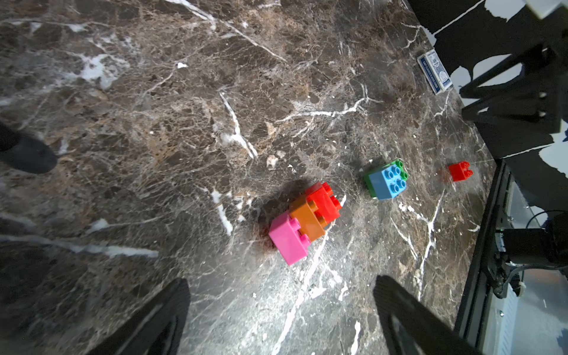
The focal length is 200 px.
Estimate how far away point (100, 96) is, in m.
0.153
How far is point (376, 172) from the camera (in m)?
0.241
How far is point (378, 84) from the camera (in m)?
0.355
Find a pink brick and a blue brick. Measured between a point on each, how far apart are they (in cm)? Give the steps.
Pink brick: at (293, 244), depth ≈ 16.4 cm
Blue brick: at (387, 181), depth ≈ 23.6 cm
Offset in the image plane ≈ 12.6 cm
Depth offset = 23.6 - 16.4 = 7.2 cm
Total distance = √(offset in the image plane² + depth offset²) = √(12.6² + 7.2²) = 14.5 cm
